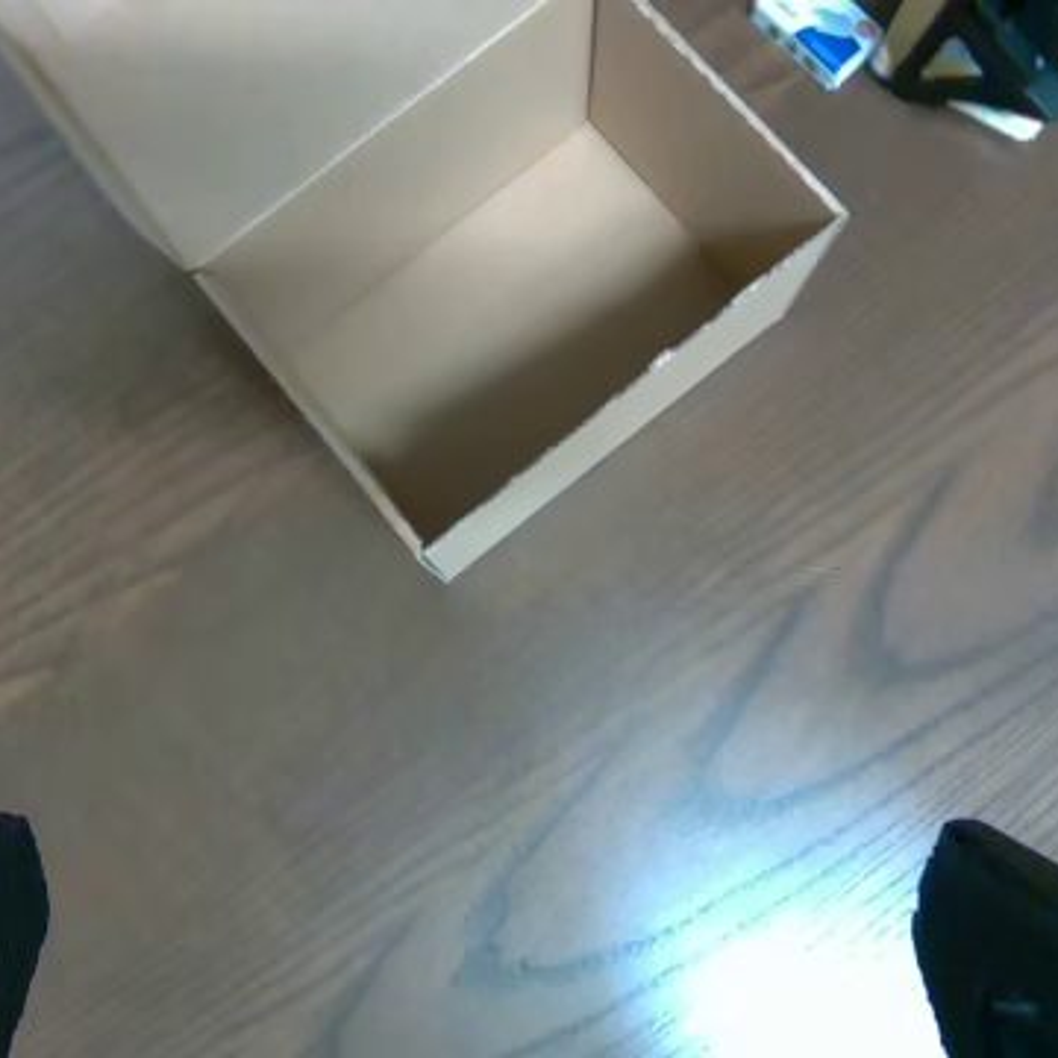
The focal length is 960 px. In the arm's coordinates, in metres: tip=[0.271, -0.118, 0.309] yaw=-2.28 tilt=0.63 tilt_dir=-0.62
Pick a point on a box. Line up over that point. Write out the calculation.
Box: pixel (474, 201)
Going straight down, the gripper lands at: (515, 737)
Offset right in the picture ≈ -0.019 m
Offset up in the picture ≈ 0.240 m
Picture right, in the arm's axes = (cos(yaw), sin(yaw)) = (cos(-2.28), sin(-2.28)) = (-0.651, -0.759)
Picture up, in the arm's axes = (-sin(yaw), cos(yaw)) = (0.759, -0.651)
Move = offset right × picture right + offset up × picture up = -0.019 × (-0.651, -0.759) + 0.240 × (0.759, -0.651) = (0.195, -0.142) m
New position = tip + move = (0.271, -0.118) + (0.195, -0.142) = (0.466, -0.260) m
Distance to move = √(0.195² + (-0.142)²) = 0.241 m
Lined up before moving (within 0.02 m)? 0.241 ≥ 0.02, so no
